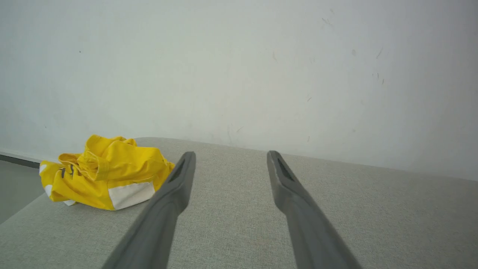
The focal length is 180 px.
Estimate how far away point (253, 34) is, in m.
0.493
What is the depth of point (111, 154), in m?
0.254
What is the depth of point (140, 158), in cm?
28.3
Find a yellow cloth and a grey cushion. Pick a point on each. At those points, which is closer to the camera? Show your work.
Yellow cloth: pixel (108, 178), depth ~ 24.2 cm
Grey cushion: pixel (402, 214), depth ~ 29.1 cm
Compare the depths: 24.2 < 29.1
Closer to the camera: yellow cloth
